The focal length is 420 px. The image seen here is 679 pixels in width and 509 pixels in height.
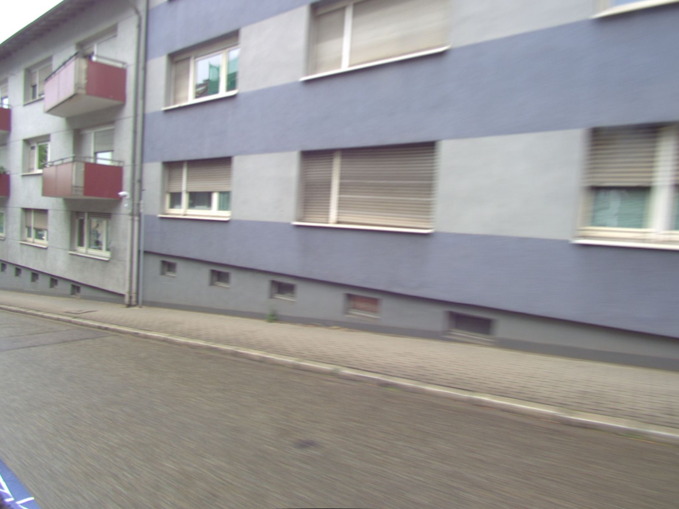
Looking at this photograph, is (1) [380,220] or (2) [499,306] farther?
(1) [380,220]

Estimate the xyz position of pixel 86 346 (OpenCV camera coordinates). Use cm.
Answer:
(-714, 252, 1172)

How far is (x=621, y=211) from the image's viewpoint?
556cm

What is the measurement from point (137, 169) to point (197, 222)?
3028mm

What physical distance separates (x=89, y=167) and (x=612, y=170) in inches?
488

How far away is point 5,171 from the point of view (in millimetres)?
18539

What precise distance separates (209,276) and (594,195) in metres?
8.08

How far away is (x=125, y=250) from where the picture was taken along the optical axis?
1231cm

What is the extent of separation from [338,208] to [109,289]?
873 centimetres

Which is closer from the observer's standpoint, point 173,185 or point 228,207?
point 228,207

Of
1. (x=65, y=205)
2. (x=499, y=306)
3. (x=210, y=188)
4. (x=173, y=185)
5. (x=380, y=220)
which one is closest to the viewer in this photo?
(x=499, y=306)

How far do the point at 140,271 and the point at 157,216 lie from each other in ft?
5.23

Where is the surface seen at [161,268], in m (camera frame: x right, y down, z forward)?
(-4.92, 0.38, 11.53)

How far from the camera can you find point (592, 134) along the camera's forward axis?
5.57 metres

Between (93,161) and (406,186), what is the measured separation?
11.8 meters

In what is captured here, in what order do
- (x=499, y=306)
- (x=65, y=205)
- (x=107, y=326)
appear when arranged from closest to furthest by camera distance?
(x=499, y=306) < (x=107, y=326) < (x=65, y=205)

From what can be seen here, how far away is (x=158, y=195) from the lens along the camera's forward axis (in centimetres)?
1134

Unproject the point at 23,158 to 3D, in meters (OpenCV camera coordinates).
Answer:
(-13.26, -3.94, 17.33)

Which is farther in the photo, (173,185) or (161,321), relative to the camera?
(173,185)

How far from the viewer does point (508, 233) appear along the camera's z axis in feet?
20.0

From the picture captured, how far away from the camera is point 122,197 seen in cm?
1112

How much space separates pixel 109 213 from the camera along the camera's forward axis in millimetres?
12789

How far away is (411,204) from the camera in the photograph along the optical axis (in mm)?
7144
